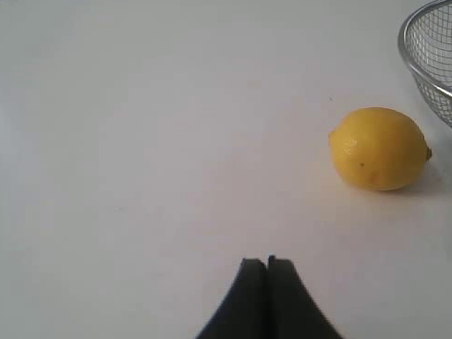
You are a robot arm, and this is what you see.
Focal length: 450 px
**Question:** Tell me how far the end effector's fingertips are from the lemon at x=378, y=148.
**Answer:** 0.180m

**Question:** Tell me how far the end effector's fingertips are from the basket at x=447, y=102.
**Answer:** 0.235m

